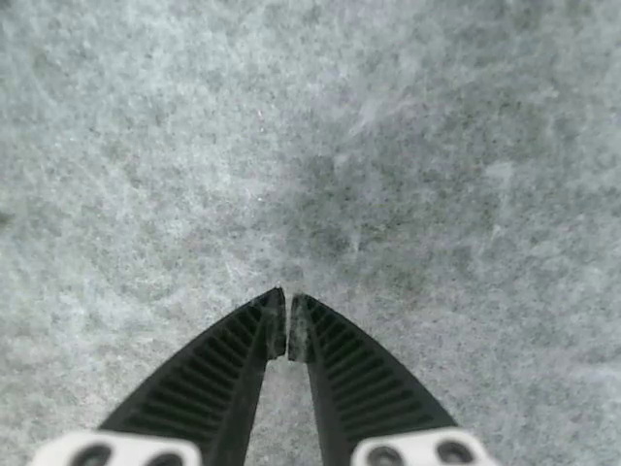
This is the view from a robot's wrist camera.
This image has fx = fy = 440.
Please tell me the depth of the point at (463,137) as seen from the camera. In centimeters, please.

12.0cm

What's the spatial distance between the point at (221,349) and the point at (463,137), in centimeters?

8.4cm

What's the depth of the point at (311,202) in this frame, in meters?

0.126m

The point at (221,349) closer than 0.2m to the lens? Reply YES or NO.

YES

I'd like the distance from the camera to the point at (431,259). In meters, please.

0.128m

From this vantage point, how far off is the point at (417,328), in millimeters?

134mm

